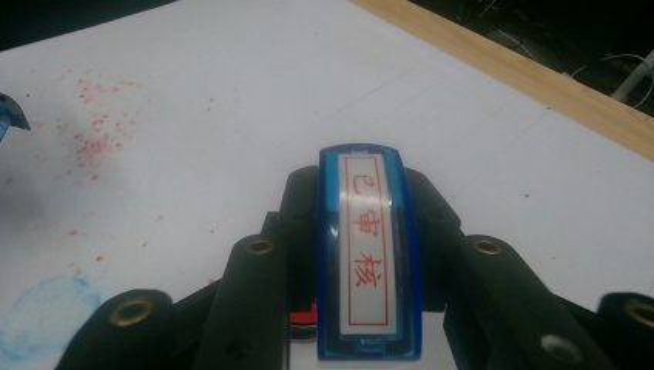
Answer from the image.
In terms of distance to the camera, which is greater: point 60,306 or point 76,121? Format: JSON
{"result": "point 76,121"}
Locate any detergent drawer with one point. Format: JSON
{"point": null}
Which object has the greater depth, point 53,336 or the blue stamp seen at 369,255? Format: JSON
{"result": "point 53,336"}
